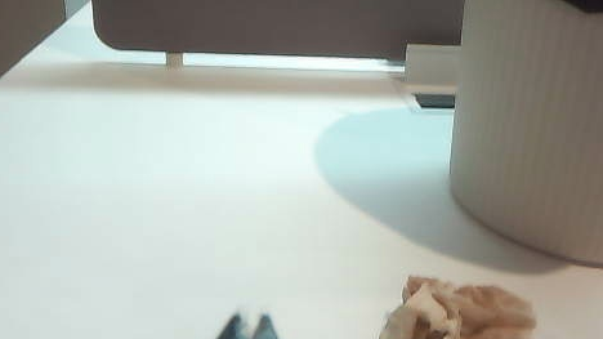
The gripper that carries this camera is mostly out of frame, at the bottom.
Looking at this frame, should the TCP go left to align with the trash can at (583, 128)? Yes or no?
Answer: no
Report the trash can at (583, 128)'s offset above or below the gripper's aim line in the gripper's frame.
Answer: down: 128 millimeters
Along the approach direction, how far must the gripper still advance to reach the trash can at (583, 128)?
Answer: around 277 millimeters
